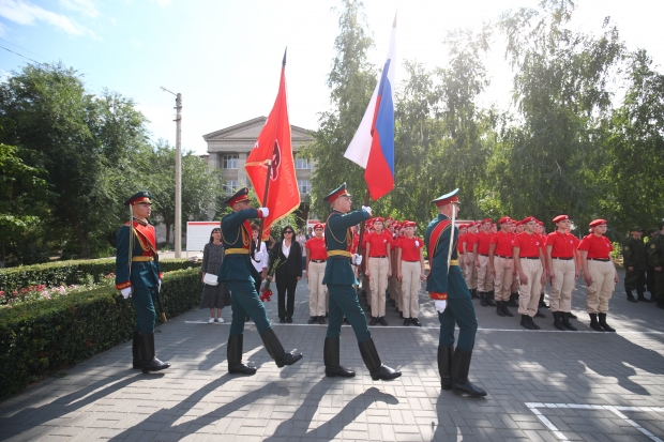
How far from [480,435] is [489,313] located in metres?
6.42

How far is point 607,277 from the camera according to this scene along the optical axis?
7.74 meters

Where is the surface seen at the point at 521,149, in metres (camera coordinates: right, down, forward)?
(7.54, -2.86, 16.12)

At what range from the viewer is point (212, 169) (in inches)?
2021

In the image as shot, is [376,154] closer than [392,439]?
No

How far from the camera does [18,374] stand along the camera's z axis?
439 centimetres

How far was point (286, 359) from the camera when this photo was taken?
4762 mm

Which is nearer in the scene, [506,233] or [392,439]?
[392,439]

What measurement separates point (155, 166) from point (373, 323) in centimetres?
4190

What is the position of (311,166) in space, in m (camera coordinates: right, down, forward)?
(-2.76, -7.21, 53.41)

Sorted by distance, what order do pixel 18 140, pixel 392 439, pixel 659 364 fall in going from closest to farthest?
pixel 392 439, pixel 659 364, pixel 18 140

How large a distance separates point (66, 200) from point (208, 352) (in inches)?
1004

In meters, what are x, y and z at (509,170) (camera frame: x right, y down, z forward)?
(7.35, -2.09, 16.77)

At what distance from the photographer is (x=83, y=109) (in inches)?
1032

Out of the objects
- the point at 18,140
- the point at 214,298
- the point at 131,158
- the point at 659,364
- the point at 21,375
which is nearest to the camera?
the point at 21,375

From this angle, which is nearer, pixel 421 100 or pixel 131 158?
pixel 421 100

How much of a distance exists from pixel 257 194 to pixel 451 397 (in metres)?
3.44

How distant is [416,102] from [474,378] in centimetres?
1413

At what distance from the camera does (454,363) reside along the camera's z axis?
4500 mm

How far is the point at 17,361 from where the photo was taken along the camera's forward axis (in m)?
4.36

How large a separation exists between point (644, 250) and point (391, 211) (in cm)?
906

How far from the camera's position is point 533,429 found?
3678 millimetres

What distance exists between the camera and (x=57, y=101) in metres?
24.5
